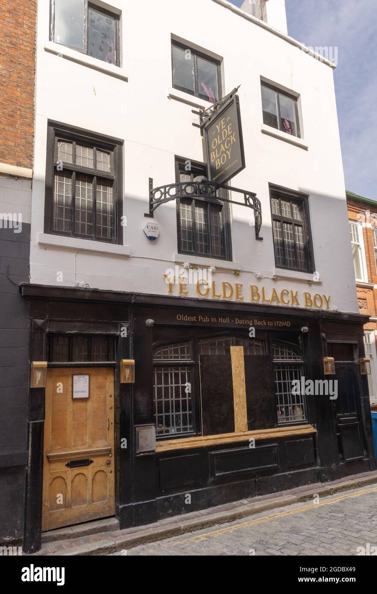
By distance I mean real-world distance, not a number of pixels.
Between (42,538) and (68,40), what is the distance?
8.15 meters

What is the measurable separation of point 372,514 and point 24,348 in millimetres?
6245

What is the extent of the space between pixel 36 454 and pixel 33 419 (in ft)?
1.56

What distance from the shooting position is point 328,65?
1253cm

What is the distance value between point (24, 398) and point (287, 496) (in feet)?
17.2

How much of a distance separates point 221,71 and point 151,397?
7411 mm

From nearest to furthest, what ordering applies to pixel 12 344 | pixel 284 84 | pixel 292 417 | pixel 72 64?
1. pixel 12 344
2. pixel 72 64
3. pixel 292 417
4. pixel 284 84

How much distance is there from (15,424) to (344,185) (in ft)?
32.9

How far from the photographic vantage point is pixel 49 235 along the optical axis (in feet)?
22.6

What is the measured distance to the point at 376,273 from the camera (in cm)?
1456

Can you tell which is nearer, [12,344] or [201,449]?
[12,344]

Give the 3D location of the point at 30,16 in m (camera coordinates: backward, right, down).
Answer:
(-7.41, -2.63, -4.68)

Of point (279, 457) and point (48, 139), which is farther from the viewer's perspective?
point (279, 457)

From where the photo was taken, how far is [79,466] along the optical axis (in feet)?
22.2

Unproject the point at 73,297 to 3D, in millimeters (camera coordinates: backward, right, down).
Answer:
(-6828, -1770, 10)

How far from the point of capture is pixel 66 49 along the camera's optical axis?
7.64 meters

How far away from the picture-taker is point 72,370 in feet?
23.0

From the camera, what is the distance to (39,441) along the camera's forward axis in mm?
6227

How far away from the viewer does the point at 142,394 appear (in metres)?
7.37

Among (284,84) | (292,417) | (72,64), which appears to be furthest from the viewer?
(284,84)

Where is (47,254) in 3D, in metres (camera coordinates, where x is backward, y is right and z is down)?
(-6.88, -2.18, -0.66)

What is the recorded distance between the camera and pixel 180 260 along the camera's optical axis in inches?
327

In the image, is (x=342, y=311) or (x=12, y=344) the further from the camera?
(x=342, y=311)
